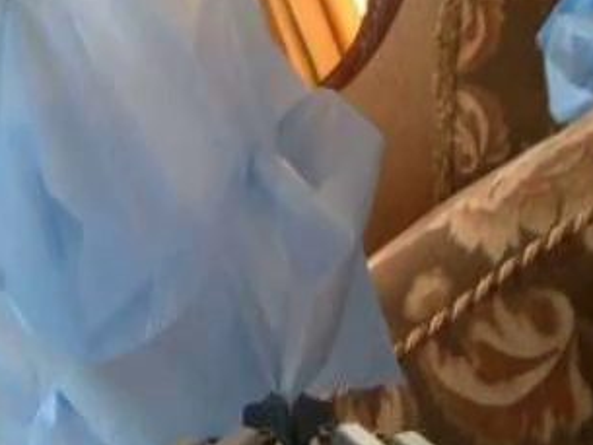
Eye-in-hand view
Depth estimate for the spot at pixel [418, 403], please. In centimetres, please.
About 59.4 centimetres.
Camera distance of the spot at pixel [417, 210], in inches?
It's roughly 54.4 inches from the lens.
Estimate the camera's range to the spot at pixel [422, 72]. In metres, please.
1.460 metres.
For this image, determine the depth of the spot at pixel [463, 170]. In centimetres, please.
It's about 119.1 centimetres away.
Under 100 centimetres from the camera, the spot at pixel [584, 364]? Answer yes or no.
yes
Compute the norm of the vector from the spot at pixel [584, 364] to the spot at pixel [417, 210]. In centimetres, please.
They're about 81.8 centimetres apart.
